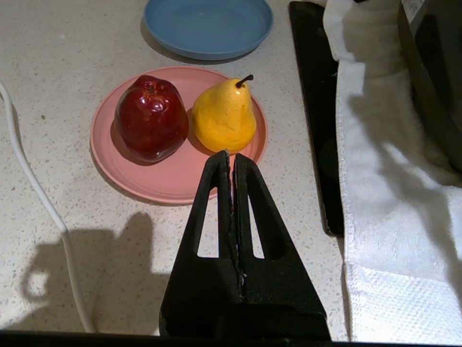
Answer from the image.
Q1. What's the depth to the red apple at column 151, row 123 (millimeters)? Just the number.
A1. 291

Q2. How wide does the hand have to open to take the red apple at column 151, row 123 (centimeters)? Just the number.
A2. 6.8

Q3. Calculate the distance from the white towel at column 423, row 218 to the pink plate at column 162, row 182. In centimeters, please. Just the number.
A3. 27.2

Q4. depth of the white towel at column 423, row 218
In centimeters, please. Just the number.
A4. 31.9

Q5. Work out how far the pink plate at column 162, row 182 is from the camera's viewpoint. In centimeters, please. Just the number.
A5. 33.6

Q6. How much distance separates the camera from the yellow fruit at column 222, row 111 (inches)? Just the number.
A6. 12.1

